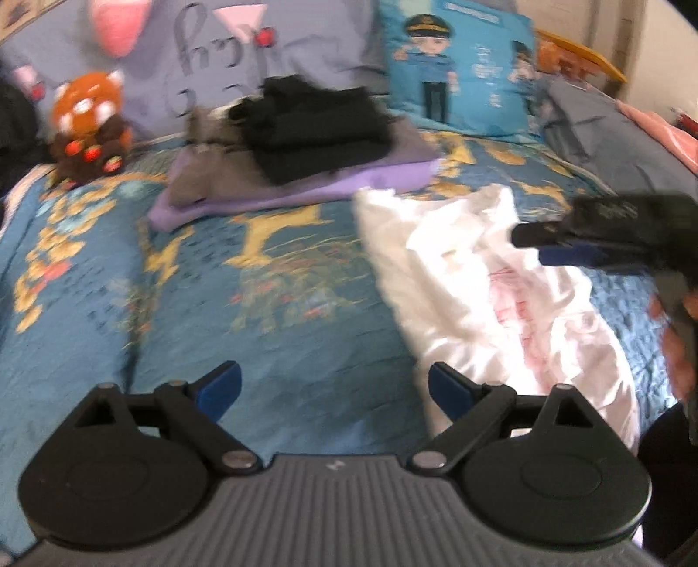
How far back from the lens is the spot at pixel (238, 104)? Tell me briefly. Answer: Around 373 mm.
Out of the spot at pixel (391, 440) and the spot at pixel (257, 136), which is closer in? Tell me briefly. Answer: The spot at pixel (391, 440) is in front.
Could you check which is nearer to the camera, the spot at pixel (241, 285) or the spot at pixel (442, 334)? Tell me briefly. Answer: That would be the spot at pixel (442, 334).
Need depth of the spot at pixel (285, 61) from the camera. Tell me briefly. Answer: It's about 552 mm away.
What is the depth value of the spot at pixel (409, 323)? Tell me briefly. Answer: 263 mm.
Please compute the straight-line distance between the spot at pixel (409, 323) and the spot at pixel (257, 136). Tell me briefly. Answer: I'd say 253 mm.
